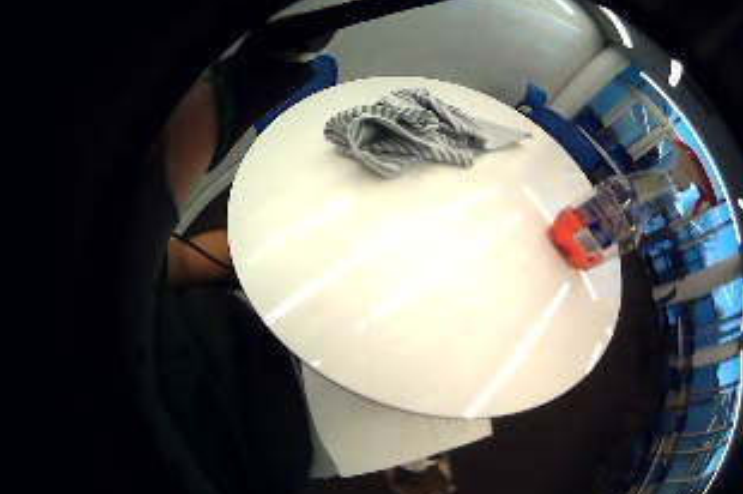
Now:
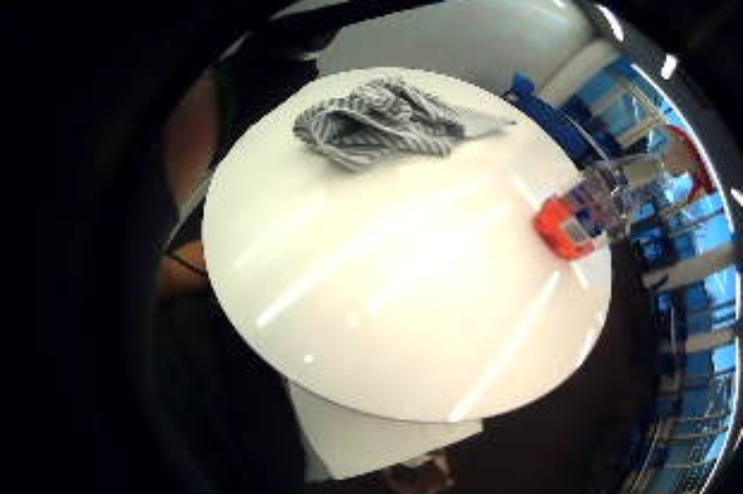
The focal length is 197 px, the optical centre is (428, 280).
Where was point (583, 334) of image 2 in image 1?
[592, 343]
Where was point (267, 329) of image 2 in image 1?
[291, 318]
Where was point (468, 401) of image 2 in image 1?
[480, 399]
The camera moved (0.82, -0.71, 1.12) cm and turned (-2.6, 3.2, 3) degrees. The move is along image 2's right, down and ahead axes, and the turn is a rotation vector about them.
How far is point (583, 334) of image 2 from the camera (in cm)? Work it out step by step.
In image 1: (592, 343)
Lens distortion: too large to triangulate
Depth by eye ≈ 21.5 cm
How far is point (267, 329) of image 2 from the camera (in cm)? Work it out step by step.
In image 1: (291, 318)
Lens distortion: too large to triangulate
Depth by eye ≈ 10.8 cm
